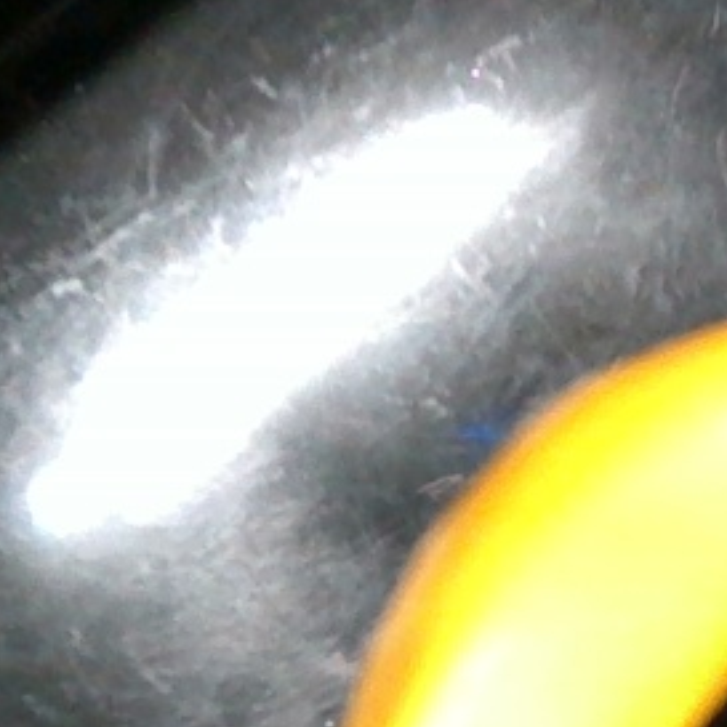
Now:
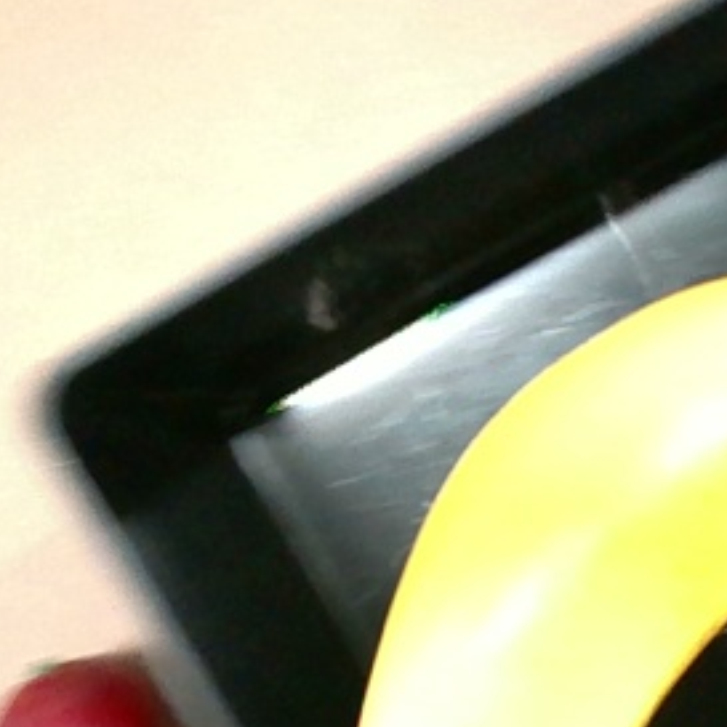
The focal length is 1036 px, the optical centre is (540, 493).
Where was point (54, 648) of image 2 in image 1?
out of view
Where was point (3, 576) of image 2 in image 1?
out of view
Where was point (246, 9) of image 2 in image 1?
out of view
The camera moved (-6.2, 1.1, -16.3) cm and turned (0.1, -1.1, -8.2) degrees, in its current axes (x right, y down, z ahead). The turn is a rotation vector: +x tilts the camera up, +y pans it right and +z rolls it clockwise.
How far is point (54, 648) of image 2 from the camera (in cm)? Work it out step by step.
In image 1: out of view, so can't triangulate
Depth by eye ≈ 31.9 cm
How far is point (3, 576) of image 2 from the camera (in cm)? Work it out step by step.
In image 1: out of view, so can't triangulate
Depth by eye ≈ 31.7 cm
